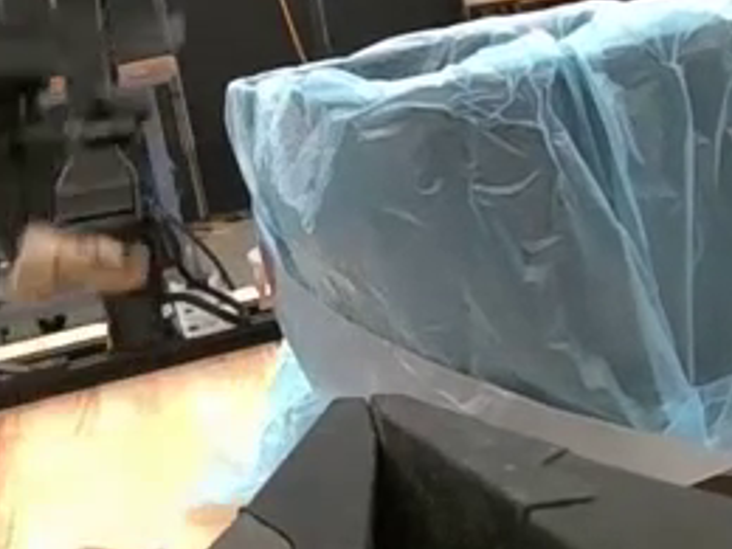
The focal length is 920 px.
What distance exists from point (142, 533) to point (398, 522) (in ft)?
1.48

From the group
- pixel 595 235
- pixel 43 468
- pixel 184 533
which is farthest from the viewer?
pixel 43 468

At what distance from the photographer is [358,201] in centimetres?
23.4

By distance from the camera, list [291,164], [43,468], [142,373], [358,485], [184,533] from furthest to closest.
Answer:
[142,373], [43,468], [184,533], [291,164], [358,485]

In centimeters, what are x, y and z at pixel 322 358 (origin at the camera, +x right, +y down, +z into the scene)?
(-1.4, 2.6, 27.9)

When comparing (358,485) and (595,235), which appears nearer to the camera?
(358,485)

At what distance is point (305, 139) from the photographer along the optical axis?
25.4 cm

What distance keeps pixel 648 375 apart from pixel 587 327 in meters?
0.02

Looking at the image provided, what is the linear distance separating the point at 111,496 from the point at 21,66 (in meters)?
0.26

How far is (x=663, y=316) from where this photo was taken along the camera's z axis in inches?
9.37

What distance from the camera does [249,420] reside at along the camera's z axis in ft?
2.05

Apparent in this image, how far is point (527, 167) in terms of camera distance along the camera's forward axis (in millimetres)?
220

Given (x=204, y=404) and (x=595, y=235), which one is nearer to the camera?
(x=595, y=235)

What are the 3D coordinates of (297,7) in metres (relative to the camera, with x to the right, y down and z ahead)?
(-0.340, -1.284, 4.363)

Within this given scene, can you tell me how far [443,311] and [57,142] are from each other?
32.7 centimetres

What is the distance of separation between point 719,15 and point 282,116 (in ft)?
0.39

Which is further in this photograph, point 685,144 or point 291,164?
point 291,164

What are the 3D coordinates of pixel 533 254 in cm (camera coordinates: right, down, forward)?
(4.0, -0.5, 22.7)

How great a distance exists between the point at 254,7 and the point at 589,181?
4.35 meters

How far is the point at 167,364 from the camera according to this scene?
2.486ft

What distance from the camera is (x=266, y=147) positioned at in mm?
290

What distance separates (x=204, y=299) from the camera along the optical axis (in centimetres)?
83.6

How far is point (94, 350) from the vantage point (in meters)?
0.79
